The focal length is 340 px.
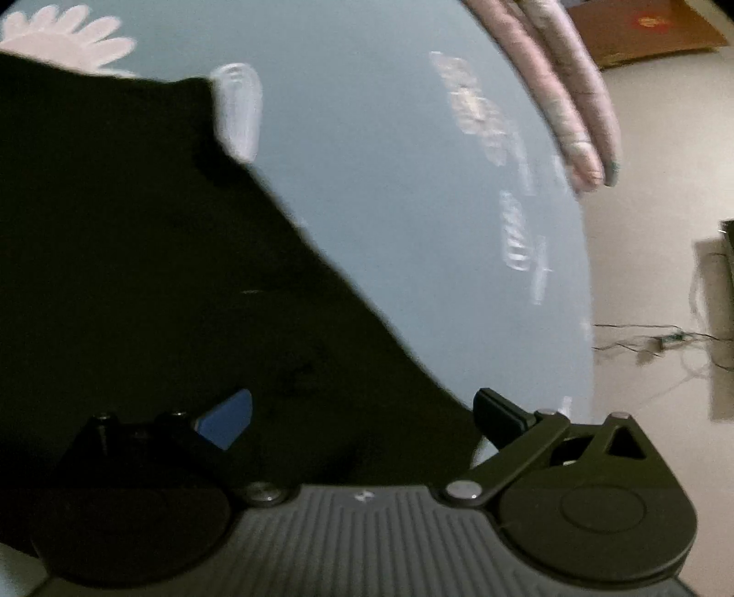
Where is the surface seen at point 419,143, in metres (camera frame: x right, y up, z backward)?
(0.049, 0.148, -0.277)

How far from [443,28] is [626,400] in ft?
4.631

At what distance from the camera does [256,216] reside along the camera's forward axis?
15.8cm

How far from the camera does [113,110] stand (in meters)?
0.105

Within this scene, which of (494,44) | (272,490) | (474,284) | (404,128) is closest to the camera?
(272,490)

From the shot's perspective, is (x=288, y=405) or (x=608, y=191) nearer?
(x=288, y=405)

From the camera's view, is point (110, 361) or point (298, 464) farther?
point (298, 464)

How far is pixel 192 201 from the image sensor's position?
13.7 centimetres

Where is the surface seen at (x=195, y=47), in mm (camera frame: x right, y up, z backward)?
(-98, 153, -138)

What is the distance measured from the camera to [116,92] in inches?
4.09

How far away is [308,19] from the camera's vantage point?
7.81 inches

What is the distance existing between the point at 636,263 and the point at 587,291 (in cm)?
73.5

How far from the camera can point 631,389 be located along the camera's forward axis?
1054 millimetres

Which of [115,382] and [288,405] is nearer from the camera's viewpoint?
[115,382]

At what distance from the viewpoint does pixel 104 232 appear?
0.109 m

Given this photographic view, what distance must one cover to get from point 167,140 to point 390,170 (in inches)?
6.52

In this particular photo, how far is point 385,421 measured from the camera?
0.705ft

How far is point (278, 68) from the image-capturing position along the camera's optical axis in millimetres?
179

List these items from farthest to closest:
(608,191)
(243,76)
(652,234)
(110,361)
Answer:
(608,191) > (652,234) > (243,76) > (110,361)

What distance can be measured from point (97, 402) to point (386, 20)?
1.342 feet

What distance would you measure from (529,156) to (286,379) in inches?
22.44

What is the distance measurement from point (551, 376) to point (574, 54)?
73.6 cm

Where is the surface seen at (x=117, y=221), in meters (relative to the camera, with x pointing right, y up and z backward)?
(-0.103, 0.037, -0.113)
